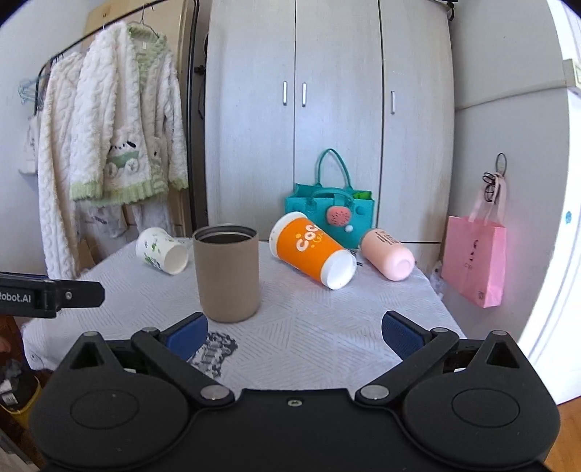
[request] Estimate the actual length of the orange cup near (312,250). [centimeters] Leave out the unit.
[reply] 15.7
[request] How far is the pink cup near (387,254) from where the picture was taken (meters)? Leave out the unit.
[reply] 0.417
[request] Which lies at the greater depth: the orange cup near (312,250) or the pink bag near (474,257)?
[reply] pink bag
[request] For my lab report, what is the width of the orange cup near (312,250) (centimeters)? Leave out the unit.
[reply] 7.2
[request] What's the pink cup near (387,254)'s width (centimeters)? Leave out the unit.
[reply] 5.9
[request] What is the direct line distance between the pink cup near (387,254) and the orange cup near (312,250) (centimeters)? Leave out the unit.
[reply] 12.5
